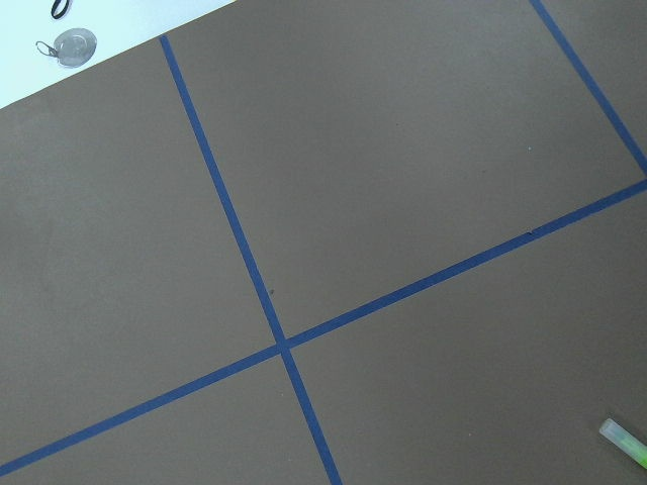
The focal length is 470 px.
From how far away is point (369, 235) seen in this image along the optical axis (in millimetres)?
482

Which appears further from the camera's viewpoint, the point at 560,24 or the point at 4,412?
the point at 560,24

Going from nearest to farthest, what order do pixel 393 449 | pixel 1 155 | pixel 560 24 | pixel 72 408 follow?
pixel 393 449, pixel 72 408, pixel 560 24, pixel 1 155

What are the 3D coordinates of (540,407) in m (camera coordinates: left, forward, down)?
(-0.198, 0.427, 0.149)

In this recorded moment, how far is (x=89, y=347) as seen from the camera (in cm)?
48.7

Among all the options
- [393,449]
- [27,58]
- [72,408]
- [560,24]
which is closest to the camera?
[393,449]

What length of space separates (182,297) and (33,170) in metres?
0.243

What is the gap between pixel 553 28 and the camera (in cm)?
51.4

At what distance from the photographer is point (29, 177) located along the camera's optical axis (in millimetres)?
543

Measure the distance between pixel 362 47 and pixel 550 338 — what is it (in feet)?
1.205

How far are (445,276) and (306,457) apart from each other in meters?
0.218

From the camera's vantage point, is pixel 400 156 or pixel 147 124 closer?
pixel 400 156

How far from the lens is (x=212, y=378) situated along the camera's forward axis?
1.528 ft

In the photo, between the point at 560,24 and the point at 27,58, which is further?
the point at 27,58

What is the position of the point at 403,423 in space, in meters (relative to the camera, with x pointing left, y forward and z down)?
(-0.075, 0.437, 0.167)

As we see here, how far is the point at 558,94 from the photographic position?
0.495 meters

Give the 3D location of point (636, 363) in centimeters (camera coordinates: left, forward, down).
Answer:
(-28.6, 42.7, 10.9)

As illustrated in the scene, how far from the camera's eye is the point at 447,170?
490 millimetres

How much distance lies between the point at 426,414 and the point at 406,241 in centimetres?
16.6

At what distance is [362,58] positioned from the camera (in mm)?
531

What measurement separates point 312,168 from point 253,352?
0.664ft

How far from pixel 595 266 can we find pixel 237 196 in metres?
0.368

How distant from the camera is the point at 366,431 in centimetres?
43.9
